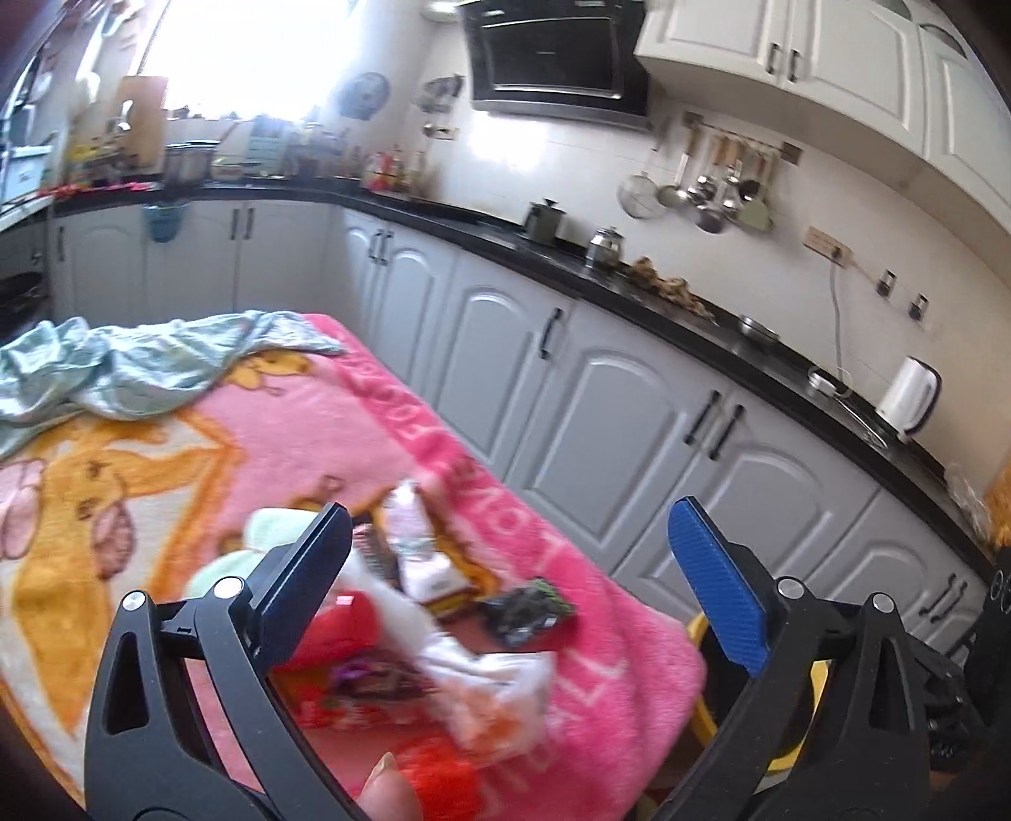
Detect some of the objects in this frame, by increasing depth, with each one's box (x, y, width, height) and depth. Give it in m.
- red plastic package: [281, 683, 151, 48]; 0.151 m
- red plastic package: [277, 591, 104, 80]; 0.167 m
- white snack package: [382, 480, 88, 125]; 0.261 m
- black plastic package: [478, 577, 98, 72]; 0.271 m
- metal bowl: [739, 315, 41, 34]; 0.935 m
- silver metal kettle: [585, 227, 39, 43]; 1.092 m
- silver metal kettle: [524, 198, 41, 47]; 1.321 m

